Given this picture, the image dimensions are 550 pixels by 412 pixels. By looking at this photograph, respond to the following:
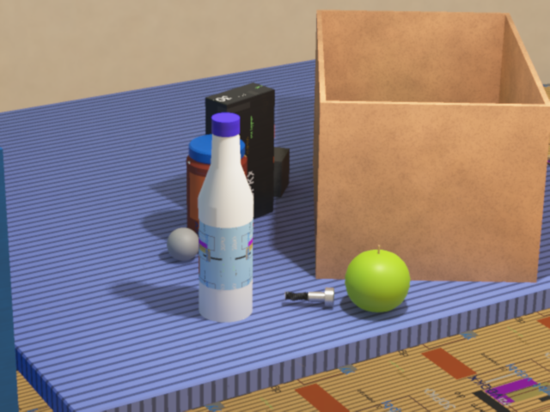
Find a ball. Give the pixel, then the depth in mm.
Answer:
(183, 244), 1829 mm

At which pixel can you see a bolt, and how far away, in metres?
(314, 296), 1.737 metres

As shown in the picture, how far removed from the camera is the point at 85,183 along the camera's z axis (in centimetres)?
207.6

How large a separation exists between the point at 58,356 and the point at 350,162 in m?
0.398

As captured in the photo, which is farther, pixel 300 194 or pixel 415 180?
pixel 300 194

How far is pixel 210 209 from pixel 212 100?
0.871 feet

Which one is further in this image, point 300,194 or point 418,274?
point 300,194

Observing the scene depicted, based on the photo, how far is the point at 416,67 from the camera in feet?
6.885

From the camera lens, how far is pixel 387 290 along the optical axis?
1697 mm

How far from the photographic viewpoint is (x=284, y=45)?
429.1cm

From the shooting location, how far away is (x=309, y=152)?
2193mm

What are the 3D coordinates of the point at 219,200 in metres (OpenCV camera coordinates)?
(-0.060, -0.006, 1.653)

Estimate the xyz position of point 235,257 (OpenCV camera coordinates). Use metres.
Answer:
(-0.044, 0.056, 1.678)

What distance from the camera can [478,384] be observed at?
2.927 meters

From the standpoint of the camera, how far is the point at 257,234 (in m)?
1.927

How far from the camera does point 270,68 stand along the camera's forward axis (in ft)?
8.357

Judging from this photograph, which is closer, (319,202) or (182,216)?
(319,202)

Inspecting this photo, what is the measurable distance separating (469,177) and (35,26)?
2.494 meters

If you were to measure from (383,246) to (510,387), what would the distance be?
1.203 m
